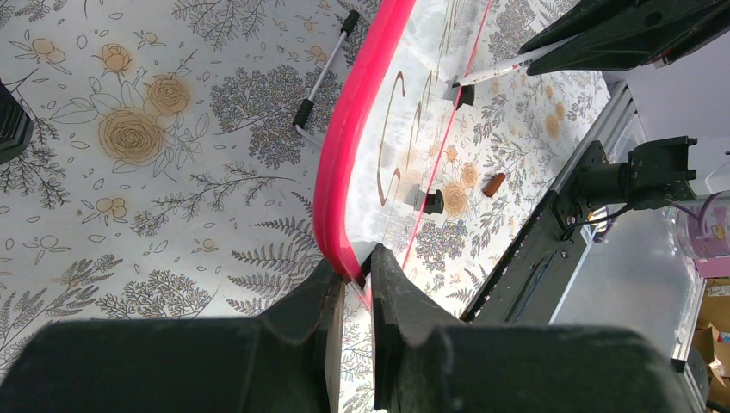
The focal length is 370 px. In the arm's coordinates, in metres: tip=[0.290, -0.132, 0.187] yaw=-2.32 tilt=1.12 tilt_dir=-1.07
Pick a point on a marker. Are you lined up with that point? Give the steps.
Marker: at (510, 64)
Going straight down, the gripper lands at: (243, 260)
Offset right in the image ≈ 0.145 m
Offset up in the image ≈ 0.142 m
Image right, in the arm's axes = (cos(yaw), sin(yaw)) = (cos(-2.32), sin(-2.32)) = (-0.681, -0.732)
Image up, in the arm's axes = (-sin(yaw), cos(yaw)) = (0.732, -0.681)
Move = offset right * image right + offset up * image up = 0.145 * (-0.681, -0.732) + 0.142 * (0.732, -0.681) = (0.005, -0.203) m
Goal = tip + move = (0.290, -0.132) + (0.005, -0.203) = (0.295, -0.335) m
Distance to move = sqrt(0.005^2 + (-0.203)^2) = 0.203 m
Lined up (within 0.02 m)? 0.203 >= 0.02, so no
